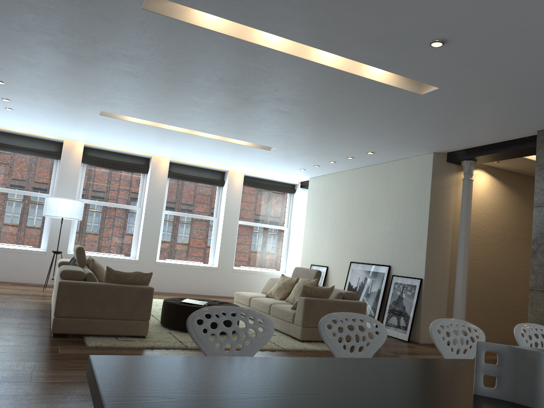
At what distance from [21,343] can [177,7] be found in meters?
3.45

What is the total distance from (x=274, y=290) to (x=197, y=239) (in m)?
4.01

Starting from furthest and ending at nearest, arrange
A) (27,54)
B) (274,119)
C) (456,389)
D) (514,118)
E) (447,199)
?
(447,199), (274,119), (514,118), (27,54), (456,389)

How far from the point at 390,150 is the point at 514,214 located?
2.60m

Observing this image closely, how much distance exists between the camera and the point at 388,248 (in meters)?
8.19

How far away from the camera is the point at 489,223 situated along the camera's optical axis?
7.97 meters

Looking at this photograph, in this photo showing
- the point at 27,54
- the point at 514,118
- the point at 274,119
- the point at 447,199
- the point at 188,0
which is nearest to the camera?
the point at 188,0

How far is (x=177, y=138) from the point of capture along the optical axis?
28.0ft

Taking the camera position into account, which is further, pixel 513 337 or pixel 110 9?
pixel 513 337

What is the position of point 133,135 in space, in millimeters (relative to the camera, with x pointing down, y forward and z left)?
(-1258, 8684, 2561)

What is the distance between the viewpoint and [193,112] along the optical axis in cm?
674

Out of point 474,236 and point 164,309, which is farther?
point 474,236

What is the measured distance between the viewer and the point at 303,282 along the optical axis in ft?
23.9

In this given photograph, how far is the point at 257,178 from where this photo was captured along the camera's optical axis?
472 inches

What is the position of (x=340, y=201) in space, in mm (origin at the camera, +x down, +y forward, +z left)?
(-50, 9803, -1421)

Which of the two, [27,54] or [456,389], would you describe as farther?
[27,54]

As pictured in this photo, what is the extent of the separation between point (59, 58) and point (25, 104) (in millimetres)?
2585

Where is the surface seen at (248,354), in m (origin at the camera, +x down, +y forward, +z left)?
(0.70, 2.18, 0.11)

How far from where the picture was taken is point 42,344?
15.0 ft

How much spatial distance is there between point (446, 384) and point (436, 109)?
452cm

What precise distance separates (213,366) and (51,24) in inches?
161

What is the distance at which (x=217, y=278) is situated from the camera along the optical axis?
437 inches

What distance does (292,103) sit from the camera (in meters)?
5.90
